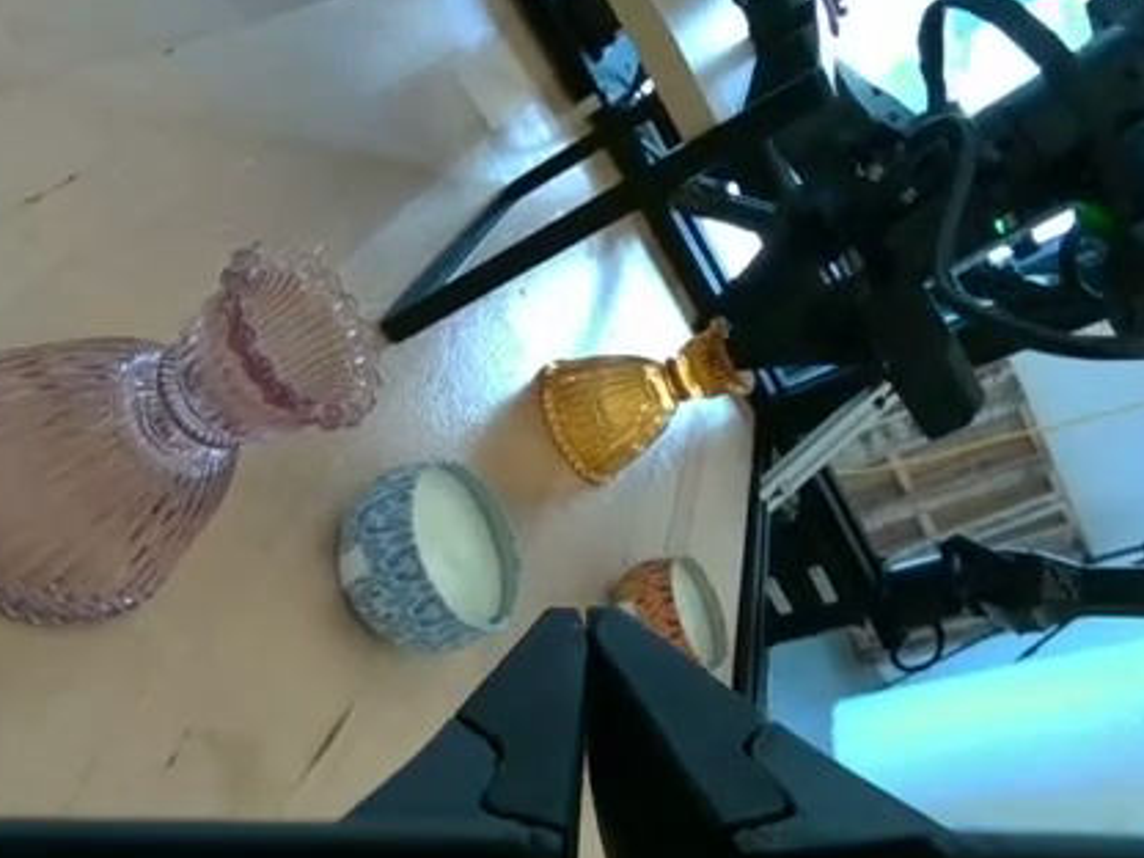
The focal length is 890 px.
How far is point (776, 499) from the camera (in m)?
0.717
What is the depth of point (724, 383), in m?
0.434
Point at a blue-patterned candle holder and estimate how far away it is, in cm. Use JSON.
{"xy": [427, 545], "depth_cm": 27.1}
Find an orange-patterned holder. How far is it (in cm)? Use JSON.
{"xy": [661, 592], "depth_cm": 41.4}
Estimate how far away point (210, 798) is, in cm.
22.2
